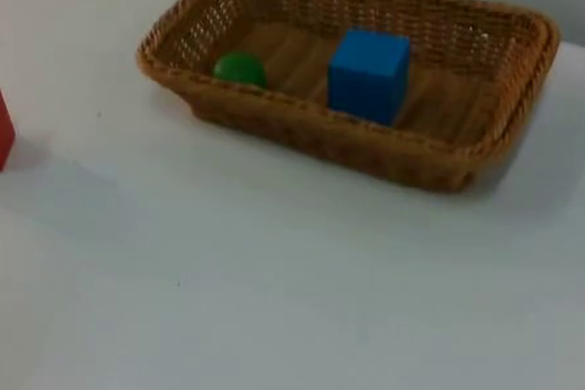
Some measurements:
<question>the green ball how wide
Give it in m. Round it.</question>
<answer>roughly 0.04 meters</answer>
